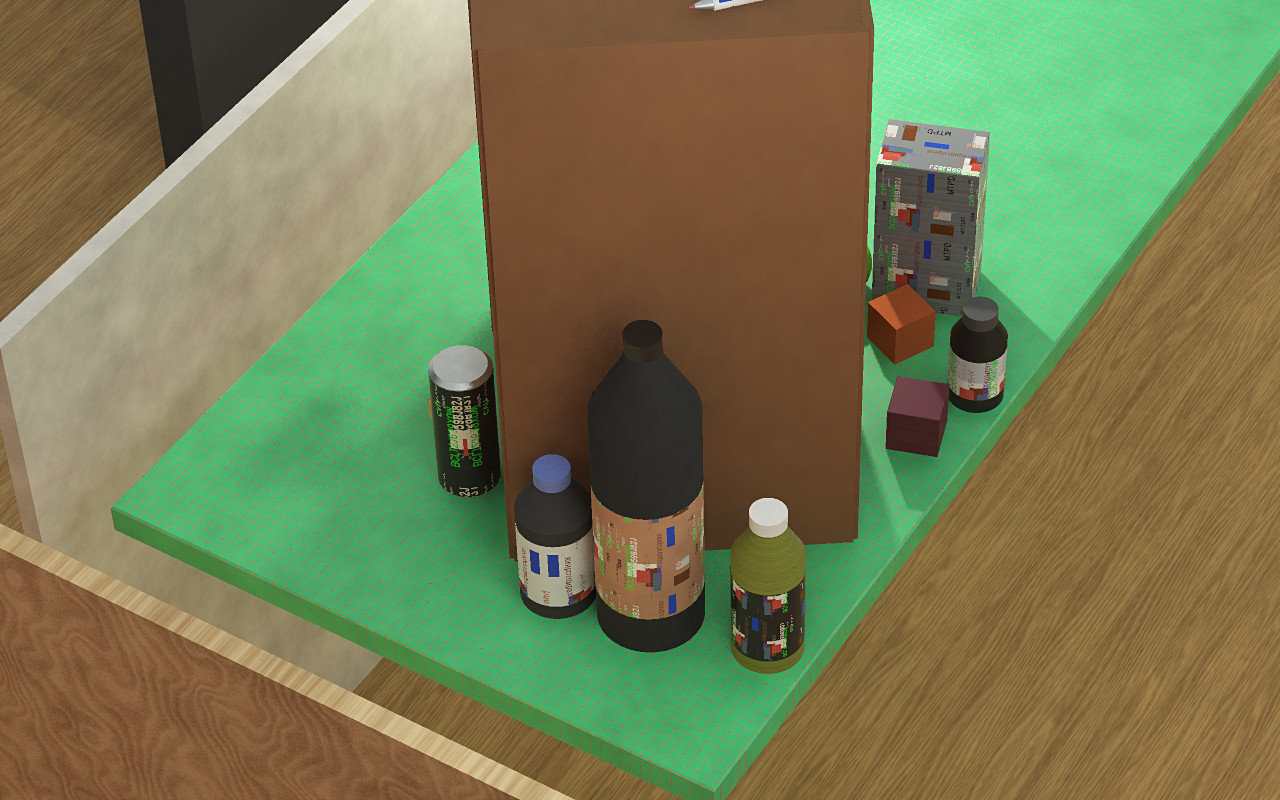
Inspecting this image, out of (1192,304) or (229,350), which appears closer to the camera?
(229,350)

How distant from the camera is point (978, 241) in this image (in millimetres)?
2945

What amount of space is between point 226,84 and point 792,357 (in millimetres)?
1585

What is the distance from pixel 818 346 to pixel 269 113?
0.623 meters

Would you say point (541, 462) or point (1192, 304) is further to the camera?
point (1192, 304)

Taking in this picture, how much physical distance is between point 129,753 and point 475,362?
42.0cm

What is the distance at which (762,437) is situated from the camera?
8.845 ft

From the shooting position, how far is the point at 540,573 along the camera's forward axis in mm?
2700

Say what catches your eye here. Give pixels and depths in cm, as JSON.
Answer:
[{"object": "box", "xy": [930, 212], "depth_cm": 290.1}, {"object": "cube", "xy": [917, 416], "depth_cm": 282.8}]

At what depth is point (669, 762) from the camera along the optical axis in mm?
2627

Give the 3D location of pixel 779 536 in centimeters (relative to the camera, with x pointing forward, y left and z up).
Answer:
(260.5, -10.8, -10.5)

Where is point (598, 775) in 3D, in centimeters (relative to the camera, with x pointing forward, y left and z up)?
(346.5, 4.3, -38.5)

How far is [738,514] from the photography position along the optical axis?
275.7 centimetres

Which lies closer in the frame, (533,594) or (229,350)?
(533,594)

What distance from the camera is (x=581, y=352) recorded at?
261.9 centimetres

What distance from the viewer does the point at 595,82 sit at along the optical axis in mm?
2431

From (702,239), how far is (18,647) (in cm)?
63.2

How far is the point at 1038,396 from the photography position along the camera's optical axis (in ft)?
12.607
